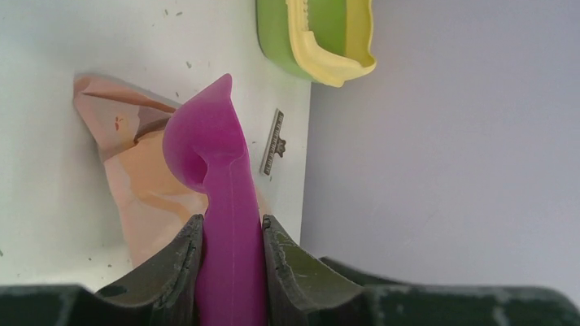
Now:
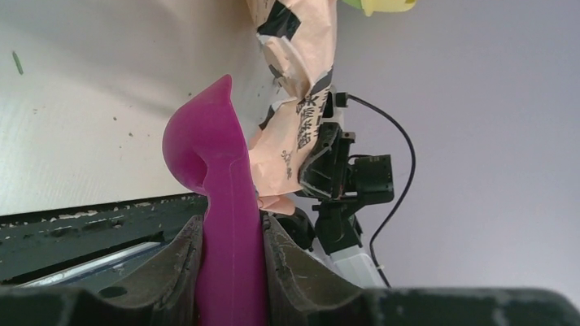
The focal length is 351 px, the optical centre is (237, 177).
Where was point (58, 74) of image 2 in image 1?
[30, 246]
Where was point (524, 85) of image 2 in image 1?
[518, 96]
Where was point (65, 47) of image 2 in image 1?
[32, 227]
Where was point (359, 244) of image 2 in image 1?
hidden
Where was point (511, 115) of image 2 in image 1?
[518, 126]
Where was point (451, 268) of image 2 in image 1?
hidden
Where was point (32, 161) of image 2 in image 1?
hidden
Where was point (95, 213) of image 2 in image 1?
out of view
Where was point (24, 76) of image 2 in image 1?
[5, 256]
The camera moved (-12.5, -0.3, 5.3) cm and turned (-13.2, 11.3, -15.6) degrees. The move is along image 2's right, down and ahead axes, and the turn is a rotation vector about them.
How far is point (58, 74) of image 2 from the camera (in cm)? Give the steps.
Same point in image 1: (30, 246)
Lens distortion: small
With the camera's turn undone = (30, 246) rotated by (13.2, -11.3, 15.6) degrees = (-78, 92)
Shift in x = -78 - 58 = -136 px
Pixels from centre = -78 - 237 = -315 px
Depth = (focal length * move right - pixels from centre * move ahead) / shift = (351 * (-12.5) - (-315) * 5.3) / (-136) = (-4387.5 - (-1669.5)) / (-136) = -2718 / (-136) = 20.0 cm
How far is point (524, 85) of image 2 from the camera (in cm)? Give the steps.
Same point in image 1: (518, 96)
Lens distortion: small
With the camera's turn undone = (518, 96) rotated by (13.2, -11.3, 15.6) degrees = (450, 89)
Shift in x = 450 - 524 = -74 px
Pixels from centre = 450 - 237 = 213 px
Depth = (focal length * move right - pixels from centre * move ahead) / shift = (351 * (-12.5) - 213 * 5.3) / (-74) = (-4387.5 - 1128.9) / (-74) = -5516.4 / (-74) = 74.5 cm
